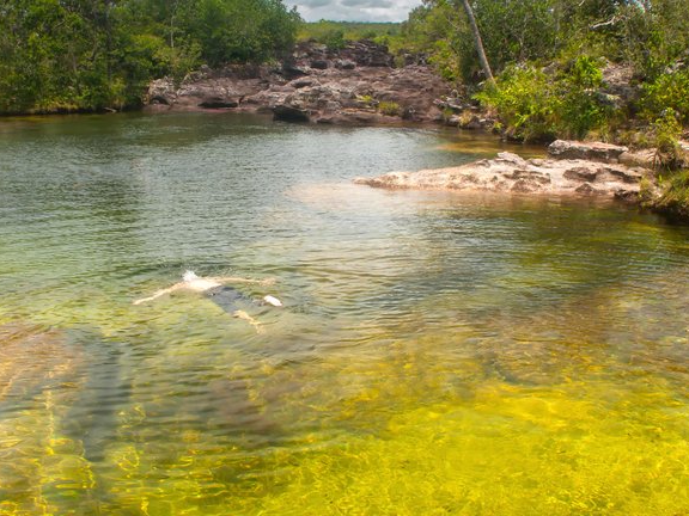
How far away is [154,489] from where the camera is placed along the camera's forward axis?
609 centimetres

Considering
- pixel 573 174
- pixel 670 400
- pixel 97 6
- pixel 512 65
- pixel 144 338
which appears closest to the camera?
pixel 670 400

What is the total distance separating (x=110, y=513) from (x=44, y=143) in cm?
3496

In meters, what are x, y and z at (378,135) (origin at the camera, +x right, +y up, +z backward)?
(2.40, 8.65, -44.23)

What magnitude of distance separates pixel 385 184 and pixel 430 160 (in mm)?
7683

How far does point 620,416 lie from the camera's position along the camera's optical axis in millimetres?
7398

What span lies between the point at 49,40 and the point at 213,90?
18559 mm

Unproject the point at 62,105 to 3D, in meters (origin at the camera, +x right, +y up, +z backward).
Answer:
(-26.47, 14.33, -58.72)

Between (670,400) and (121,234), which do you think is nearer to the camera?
(670,400)

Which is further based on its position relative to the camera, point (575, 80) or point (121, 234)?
point (575, 80)

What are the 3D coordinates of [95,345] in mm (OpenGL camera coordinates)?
(-3794, -1337, -9509)

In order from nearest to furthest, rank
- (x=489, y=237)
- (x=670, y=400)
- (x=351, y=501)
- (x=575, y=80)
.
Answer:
(x=351, y=501) → (x=670, y=400) → (x=489, y=237) → (x=575, y=80)

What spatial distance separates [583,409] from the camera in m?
7.57

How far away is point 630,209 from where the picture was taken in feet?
66.2

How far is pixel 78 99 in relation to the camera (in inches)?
2356

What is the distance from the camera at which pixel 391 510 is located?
18.9ft

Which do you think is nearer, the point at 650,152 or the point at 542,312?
the point at 542,312

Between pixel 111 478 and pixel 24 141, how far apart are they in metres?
36.0

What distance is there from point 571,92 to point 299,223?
22448 mm

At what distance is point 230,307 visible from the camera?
11.2 metres

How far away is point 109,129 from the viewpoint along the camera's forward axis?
45464mm

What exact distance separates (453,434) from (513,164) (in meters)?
19.3

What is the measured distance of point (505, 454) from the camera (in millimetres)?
6643
